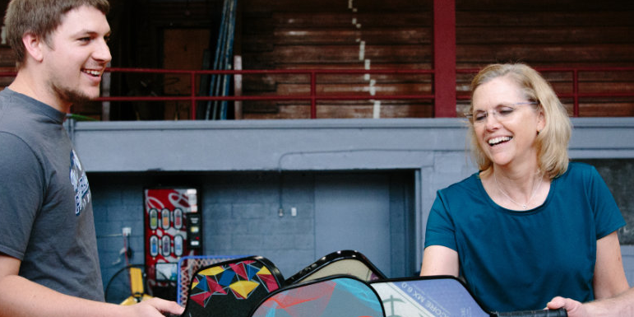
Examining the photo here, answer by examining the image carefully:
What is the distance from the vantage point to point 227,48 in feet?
27.7

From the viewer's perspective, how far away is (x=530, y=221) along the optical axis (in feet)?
5.17

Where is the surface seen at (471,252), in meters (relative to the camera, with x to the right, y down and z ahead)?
(0.37, 0.22, 1.61)

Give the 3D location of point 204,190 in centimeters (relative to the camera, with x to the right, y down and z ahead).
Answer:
(-126, 36, 766)

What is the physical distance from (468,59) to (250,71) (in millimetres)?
3384

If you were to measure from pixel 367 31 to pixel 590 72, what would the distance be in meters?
2.97

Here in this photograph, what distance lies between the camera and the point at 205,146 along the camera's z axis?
6901 millimetres

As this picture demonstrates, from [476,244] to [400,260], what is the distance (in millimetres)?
6112

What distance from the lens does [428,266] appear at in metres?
1.64

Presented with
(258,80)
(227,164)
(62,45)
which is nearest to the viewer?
(62,45)

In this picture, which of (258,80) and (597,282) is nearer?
(597,282)

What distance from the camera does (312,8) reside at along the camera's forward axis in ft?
30.4

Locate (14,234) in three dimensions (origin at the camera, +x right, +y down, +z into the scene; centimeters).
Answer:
(-57, 14, 129)

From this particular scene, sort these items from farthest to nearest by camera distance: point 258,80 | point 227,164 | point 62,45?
point 258,80, point 227,164, point 62,45

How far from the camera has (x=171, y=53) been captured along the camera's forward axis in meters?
9.42

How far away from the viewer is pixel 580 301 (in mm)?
1593

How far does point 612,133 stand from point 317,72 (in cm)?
306

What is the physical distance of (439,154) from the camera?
22.6 feet

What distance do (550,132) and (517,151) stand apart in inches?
3.8

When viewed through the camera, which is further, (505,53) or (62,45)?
(505,53)

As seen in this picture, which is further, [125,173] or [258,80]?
[258,80]

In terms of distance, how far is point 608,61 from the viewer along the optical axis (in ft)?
29.4

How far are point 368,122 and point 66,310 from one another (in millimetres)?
5766
